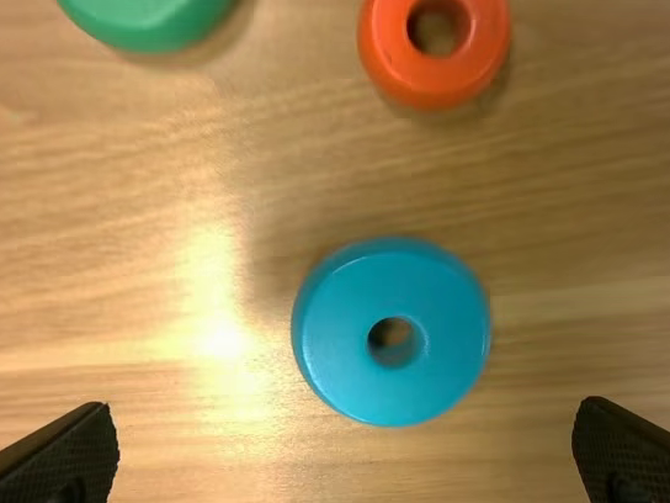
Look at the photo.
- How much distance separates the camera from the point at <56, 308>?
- 168 millimetres
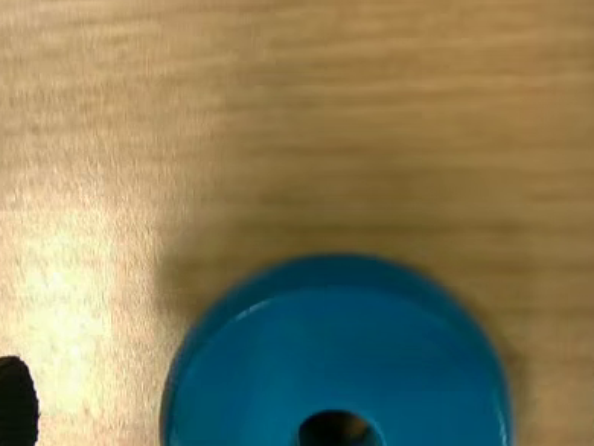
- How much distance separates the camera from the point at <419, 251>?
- 122 millimetres
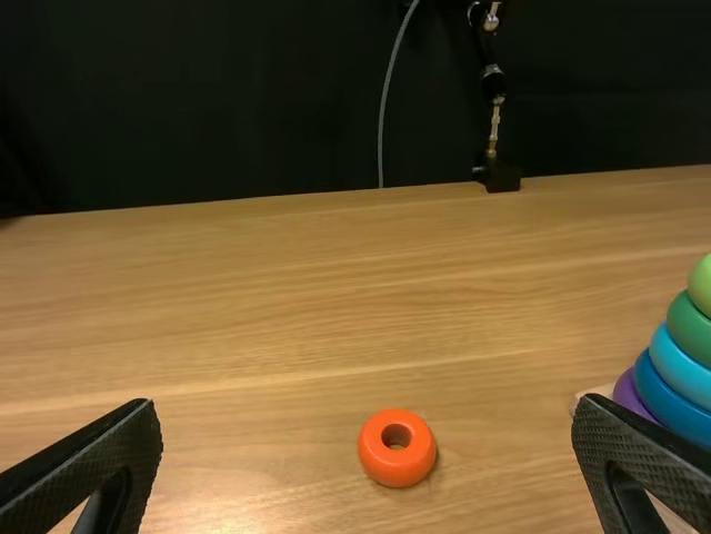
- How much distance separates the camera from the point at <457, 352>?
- 324 millimetres
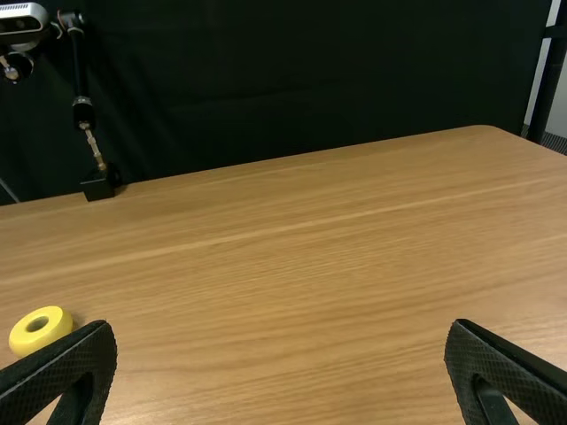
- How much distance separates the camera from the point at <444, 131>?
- 638 millimetres
